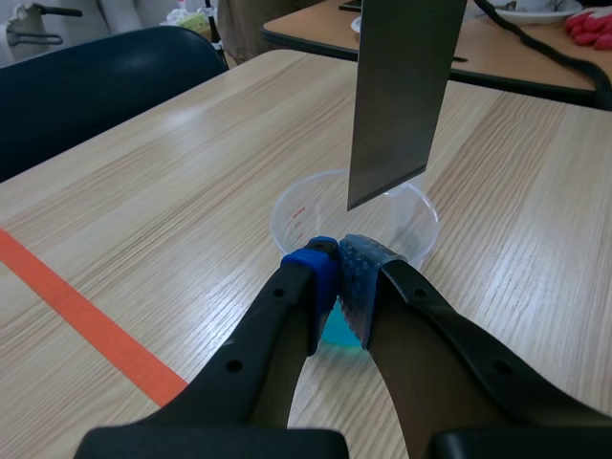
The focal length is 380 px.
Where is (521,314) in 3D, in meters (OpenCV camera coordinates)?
(0.146, 0.053, 0.256)

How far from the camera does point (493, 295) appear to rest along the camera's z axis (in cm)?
26.7

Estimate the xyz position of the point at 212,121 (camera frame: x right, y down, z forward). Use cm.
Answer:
(-12.1, -14.4, 47.0)

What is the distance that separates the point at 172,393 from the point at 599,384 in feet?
0.838

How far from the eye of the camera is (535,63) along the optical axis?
1.792ft

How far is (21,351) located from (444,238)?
322 mm

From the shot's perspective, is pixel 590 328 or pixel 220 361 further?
pixel 590 328

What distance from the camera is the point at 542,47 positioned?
570 mm

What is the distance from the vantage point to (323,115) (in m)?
0.467

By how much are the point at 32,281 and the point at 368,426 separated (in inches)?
11.00

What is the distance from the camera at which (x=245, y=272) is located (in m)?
0.295

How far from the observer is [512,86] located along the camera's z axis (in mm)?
514

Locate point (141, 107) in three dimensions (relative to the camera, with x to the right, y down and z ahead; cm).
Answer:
(-25.6, -19.7, 56.8)

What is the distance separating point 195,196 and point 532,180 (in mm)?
324

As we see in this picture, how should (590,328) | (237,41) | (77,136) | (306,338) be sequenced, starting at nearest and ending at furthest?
1. (306,338)
2. (590,328)
3. (77,136)
4. (237,41)

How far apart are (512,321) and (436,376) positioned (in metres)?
0.210

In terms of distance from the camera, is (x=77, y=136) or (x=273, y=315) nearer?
(x=273, y=315)

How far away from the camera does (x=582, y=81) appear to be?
49.2cm

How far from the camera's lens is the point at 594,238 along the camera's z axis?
30.0 centimetres

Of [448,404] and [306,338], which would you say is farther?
[306,338]

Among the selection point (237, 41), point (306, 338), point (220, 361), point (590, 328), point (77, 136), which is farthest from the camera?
point (237, 41)

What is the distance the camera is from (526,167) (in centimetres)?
37.1

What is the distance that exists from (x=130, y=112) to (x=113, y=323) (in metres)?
0.404
